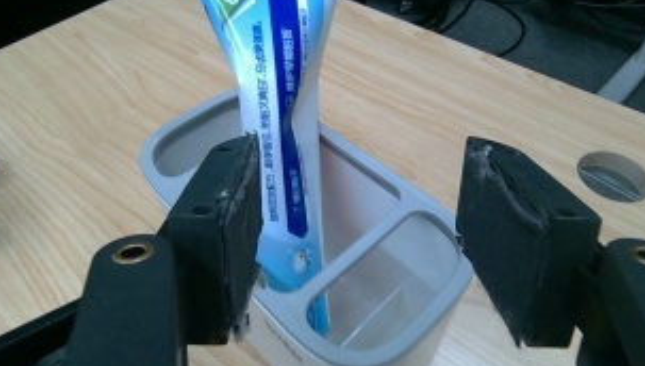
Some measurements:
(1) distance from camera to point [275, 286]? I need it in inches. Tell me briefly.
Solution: Point [275, 286] has a depth from the camera of 8.2 in.
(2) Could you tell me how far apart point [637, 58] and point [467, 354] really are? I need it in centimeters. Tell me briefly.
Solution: From point [637, 58] to point [467, 354] it is 158.1 cm.
